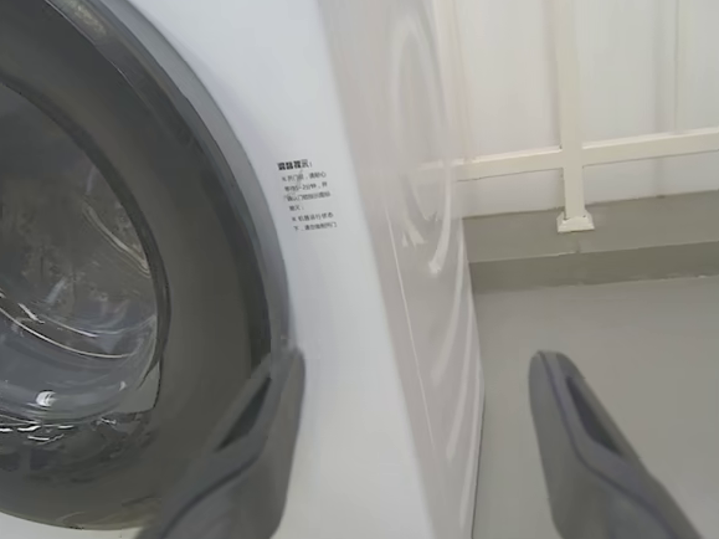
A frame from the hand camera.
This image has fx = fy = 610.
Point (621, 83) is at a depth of 108.5 cm.
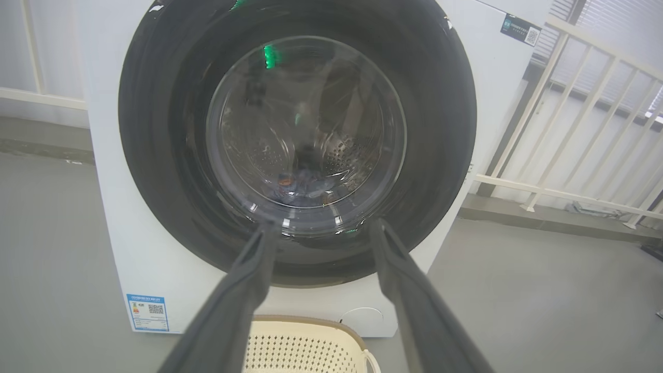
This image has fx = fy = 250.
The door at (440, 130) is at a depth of 35.8 cm.
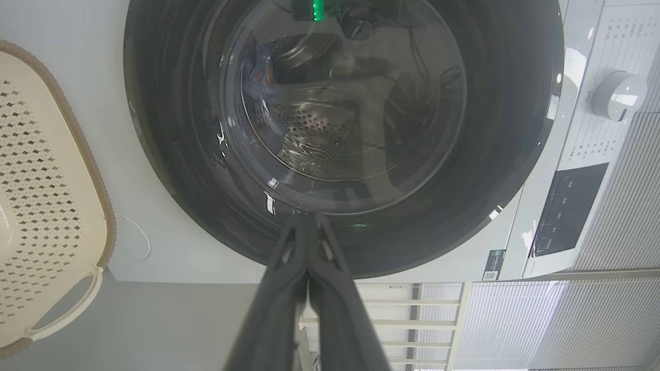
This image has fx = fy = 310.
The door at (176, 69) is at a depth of 32.3 cm.
